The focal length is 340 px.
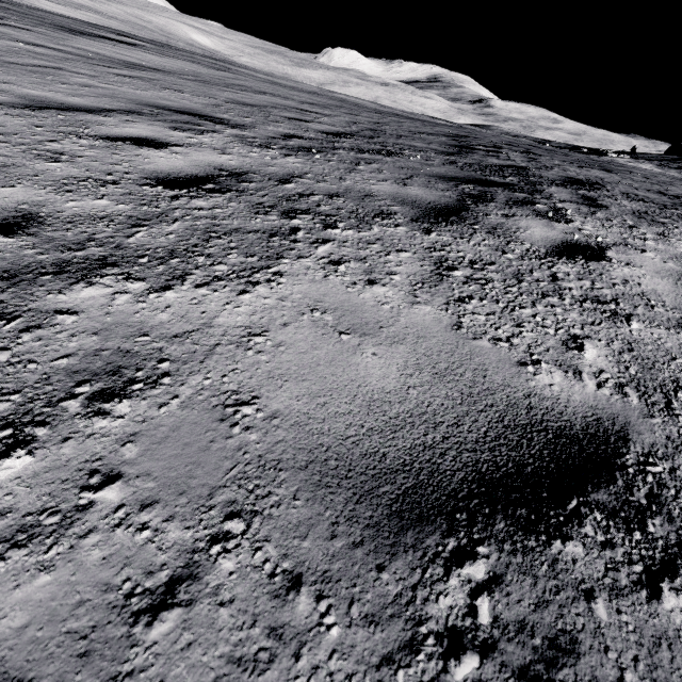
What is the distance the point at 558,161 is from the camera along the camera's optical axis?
8391 mm

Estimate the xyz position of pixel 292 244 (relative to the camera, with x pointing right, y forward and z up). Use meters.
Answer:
(-0.31, 2.19, 0.62)

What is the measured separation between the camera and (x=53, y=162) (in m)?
2.55

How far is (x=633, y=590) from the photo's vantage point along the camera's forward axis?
3.16 ft

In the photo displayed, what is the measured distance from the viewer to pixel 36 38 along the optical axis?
25.7 feet

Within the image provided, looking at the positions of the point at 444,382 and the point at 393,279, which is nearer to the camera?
the point at 444,382

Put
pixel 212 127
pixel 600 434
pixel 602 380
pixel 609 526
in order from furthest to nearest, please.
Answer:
pixel 212 127 → pixel 602 380 → pixel 600 434 → pixel 609 526

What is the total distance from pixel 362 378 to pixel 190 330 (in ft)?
2.51

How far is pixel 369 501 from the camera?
1.03 metres

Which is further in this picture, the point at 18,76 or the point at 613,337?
the point at 18,76

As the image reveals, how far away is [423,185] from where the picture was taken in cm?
376

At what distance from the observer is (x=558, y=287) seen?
2295 mm

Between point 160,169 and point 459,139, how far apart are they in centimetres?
882

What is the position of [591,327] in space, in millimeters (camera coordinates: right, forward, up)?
(1457, 1979, 77)

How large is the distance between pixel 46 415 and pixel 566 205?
15.9ft

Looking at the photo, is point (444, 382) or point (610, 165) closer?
point (444, 382)

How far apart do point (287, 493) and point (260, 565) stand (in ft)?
0.63

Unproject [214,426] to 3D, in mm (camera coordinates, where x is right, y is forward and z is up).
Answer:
(-423, 1143, -287)

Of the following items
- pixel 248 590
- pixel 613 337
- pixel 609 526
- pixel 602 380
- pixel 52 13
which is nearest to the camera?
pixel 248 590

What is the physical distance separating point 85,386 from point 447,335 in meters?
1.53

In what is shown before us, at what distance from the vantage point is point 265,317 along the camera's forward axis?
1.60 m

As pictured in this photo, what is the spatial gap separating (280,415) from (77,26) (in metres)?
19.3

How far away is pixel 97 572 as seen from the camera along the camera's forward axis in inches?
31.1
